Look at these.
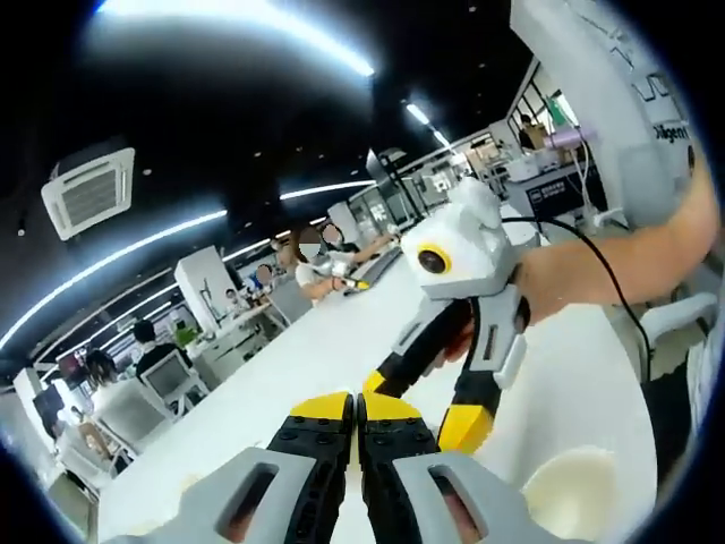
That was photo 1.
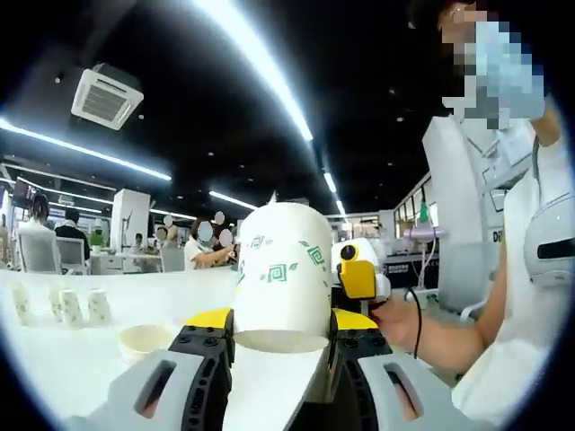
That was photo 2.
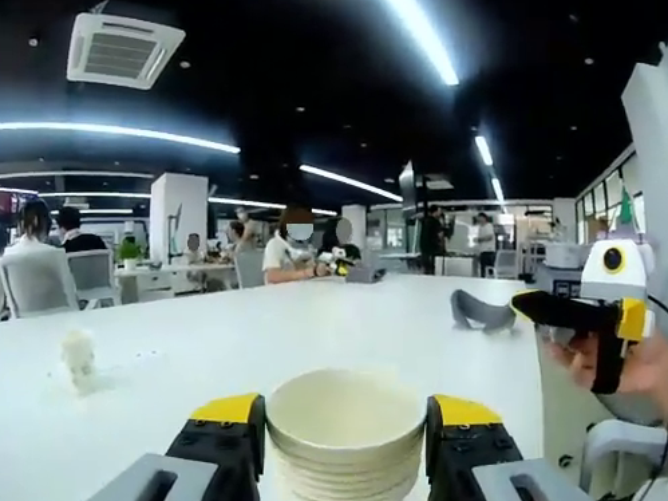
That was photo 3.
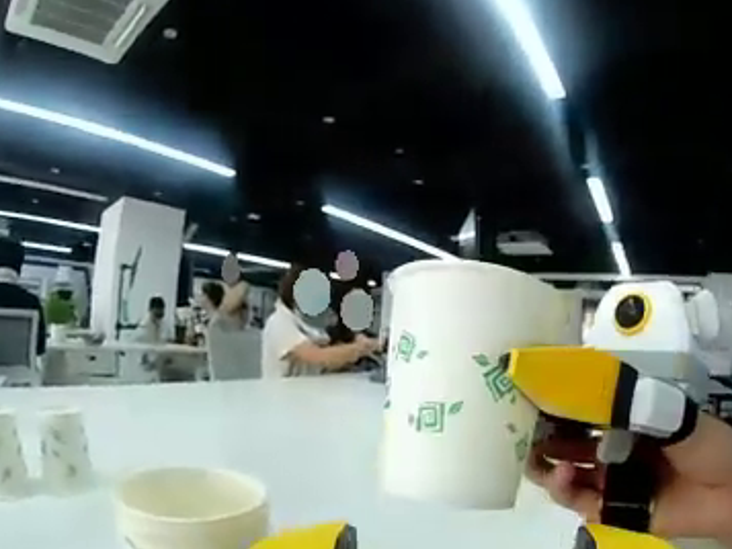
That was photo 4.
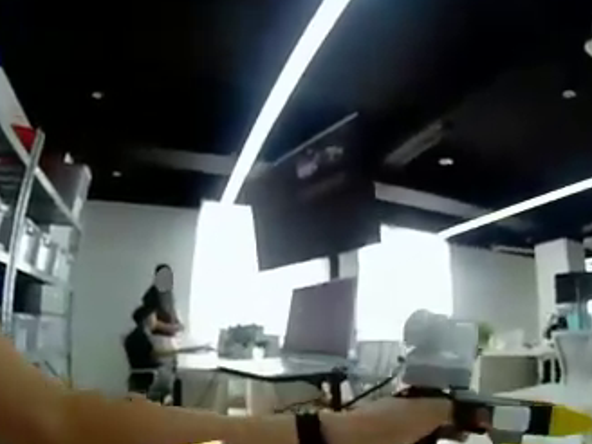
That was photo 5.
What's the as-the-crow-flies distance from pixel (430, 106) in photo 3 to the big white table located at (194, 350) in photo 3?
The segment joining pixel (430, 106) in photo 3 and the big white table located at (194, 350) in photo 3 has a length of 3.55 m.
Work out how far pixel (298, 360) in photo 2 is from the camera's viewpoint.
The depth at pixel (298, 360) in photo 2 is 0.26 m.
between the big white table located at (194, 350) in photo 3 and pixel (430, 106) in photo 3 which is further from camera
Measured from the camera, the farther of the big white table located at (194, 350) in photo 3 and pixel (430, 106) in photo 3 is pixel (430, 106) in photo 3.
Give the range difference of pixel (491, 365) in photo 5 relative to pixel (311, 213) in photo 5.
Relative to the camera, pixel (491, 365) in photo 5 is deeper than pixel (311, 213) in photo 5 by 2.65 m.
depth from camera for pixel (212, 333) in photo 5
Relative to the camera, pixel (212, 333) in photo 5 sits at a depth of 4.80 m.
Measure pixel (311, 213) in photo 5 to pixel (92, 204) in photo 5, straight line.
Measured in 3D, the distance from pixel (311, 213) in photo 5 to pixel (92, 204) in photo 5 is 4.83 m.
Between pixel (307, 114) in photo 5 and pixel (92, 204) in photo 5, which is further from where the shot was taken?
Of pixel (92, 204) in photo 5 and pixel (307, 114) in photo 5, the one farther from the camera is pixel (92, 204) in photo 5.
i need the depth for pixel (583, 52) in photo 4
The picture puts pixel (583, 52) in photo 4 at a depth of 2.19 m.
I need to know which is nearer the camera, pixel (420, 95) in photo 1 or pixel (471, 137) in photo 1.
The nearer to the camera, of pixel (420, 95) in photo 1 and pixel (471, 137) in photo 1, is pixel (420, 95) in photo 1.
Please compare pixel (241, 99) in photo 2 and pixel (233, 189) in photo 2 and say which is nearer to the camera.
From the camera's viewpoint, the closer of pixel (241, 99) in photo 2 and pixel (233, 189) in photo 2 is pixel (241, 99) in photo 2.
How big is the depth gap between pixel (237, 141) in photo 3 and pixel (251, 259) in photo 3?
From the camera, pixel (237, 141) in photo 3 is more distant than pixel (251, 259) in photo 3 by 2.30 m.
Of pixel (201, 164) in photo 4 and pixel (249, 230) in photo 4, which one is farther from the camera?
Looking at pixel (249, 230) in photo 4 and pixel (201, 164) in photo 4, the one further back is pixel (249, 230) in photo 4.
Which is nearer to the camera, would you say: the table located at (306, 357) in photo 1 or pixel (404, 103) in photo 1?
In the depth comparison of the table located at (306, 357) in photo 1 and pixel (404, 103) in photo 1, the closer one is the table located at (306, 357) in photo 1.
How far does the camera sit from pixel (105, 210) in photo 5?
From the lens, pixel (105, 210) in photo 5 is about 5.01 m away.
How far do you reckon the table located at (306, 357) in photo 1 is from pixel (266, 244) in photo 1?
Between the table located at (306, 357) in photo 1 and pixel (266, 244) in photo 1, the distance is 4.88 m.
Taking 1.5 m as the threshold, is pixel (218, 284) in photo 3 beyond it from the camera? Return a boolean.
true
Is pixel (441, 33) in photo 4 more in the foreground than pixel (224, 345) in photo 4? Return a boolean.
false
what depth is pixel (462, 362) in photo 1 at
Seen from the camera, pixel (462, 362) in photo 1 lies at a depth of 0.35 m.
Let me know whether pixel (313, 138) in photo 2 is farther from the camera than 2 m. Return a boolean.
true
